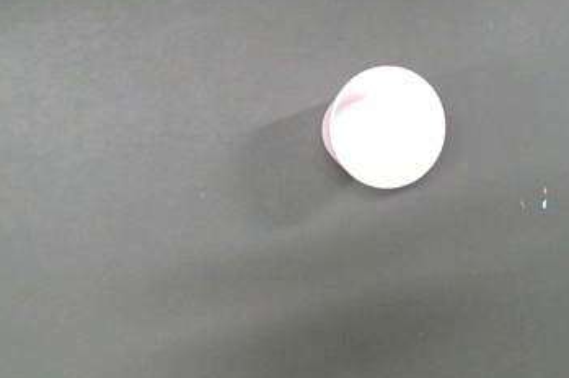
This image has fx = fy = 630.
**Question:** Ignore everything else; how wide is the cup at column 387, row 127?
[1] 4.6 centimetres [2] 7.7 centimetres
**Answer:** [2] 7.7 centimetres

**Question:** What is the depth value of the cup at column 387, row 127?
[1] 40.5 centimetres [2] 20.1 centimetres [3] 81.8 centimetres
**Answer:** [1] 40.5 centimetres

